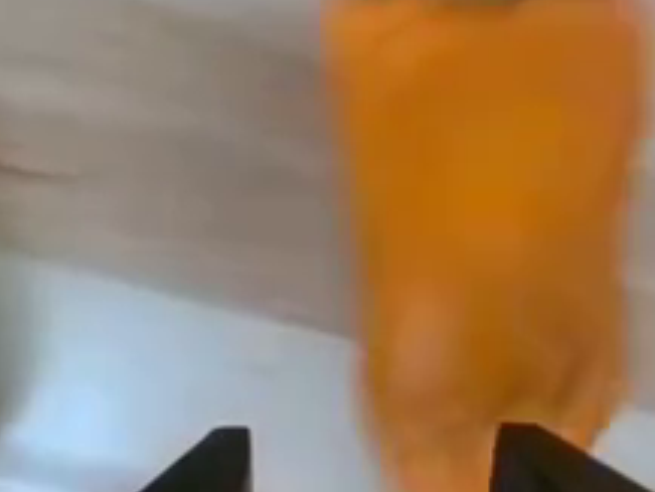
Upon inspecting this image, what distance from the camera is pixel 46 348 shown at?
0.473ft

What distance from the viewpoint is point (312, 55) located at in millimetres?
118

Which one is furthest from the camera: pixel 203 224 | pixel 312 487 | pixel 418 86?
pixel 312 487

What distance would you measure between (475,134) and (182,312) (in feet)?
0.18

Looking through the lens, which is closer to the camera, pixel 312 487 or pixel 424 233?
pixel 424 233

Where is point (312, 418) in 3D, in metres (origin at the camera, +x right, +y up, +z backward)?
(-0.003, -0.027, -0.152)

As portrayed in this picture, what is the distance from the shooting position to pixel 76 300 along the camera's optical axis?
139 mm

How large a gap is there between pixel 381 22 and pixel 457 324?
1.45 inches

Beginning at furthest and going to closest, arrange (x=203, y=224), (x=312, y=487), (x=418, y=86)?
1. (x=312, y=487)
2. (x=203, y=224)
3. (x=418, y=86)

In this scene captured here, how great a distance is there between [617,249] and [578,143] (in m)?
0.02

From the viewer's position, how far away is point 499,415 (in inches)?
4.85

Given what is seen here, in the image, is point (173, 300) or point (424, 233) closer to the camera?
point (424, 233)

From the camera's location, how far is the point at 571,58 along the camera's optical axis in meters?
0.10

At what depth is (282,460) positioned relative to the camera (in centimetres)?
15.7

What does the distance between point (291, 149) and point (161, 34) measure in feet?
0.07

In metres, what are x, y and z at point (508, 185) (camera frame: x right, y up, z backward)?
(0.020, 0.007, -0.110)

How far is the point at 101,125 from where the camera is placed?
4.84 inches

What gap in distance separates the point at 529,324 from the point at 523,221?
0.045 ft

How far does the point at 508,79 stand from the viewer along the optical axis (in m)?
0.10

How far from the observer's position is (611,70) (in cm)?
10.7

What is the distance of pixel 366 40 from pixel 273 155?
25mm

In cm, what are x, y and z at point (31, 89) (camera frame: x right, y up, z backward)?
(-3.7, 1.9, -12.0)

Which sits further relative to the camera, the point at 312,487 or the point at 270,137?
the point at 312,487
